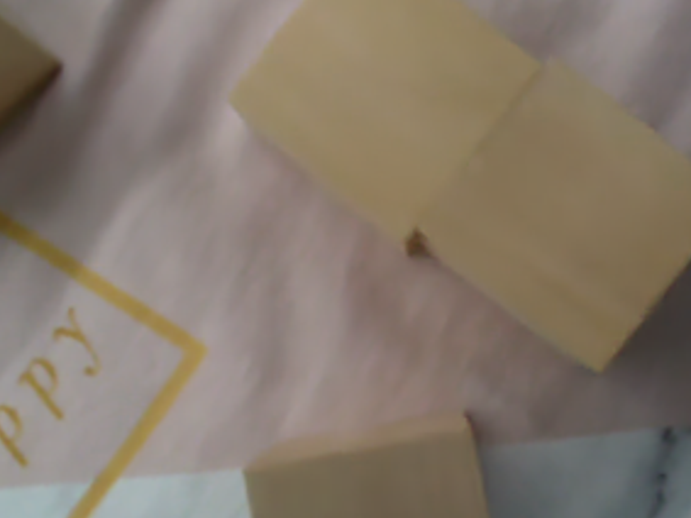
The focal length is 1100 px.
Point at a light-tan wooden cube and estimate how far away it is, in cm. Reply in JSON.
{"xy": [575, 216], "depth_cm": 28.4}
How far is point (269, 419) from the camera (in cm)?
33.7
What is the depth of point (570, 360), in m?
0.339
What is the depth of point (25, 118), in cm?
34.0
